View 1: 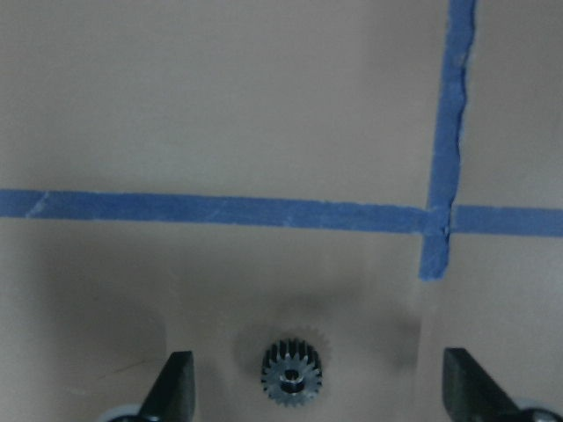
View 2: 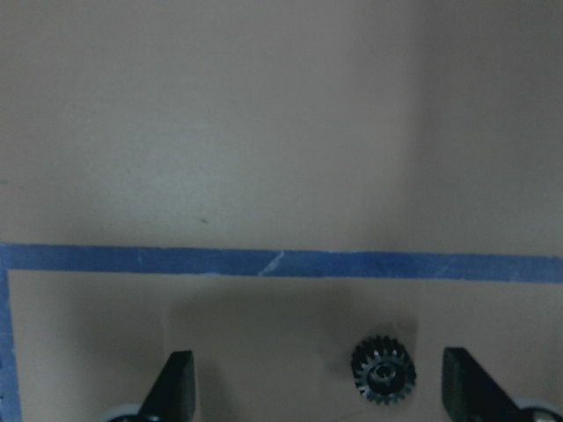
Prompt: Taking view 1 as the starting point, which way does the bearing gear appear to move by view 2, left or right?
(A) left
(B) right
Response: B

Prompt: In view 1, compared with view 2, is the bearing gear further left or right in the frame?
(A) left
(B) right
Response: A

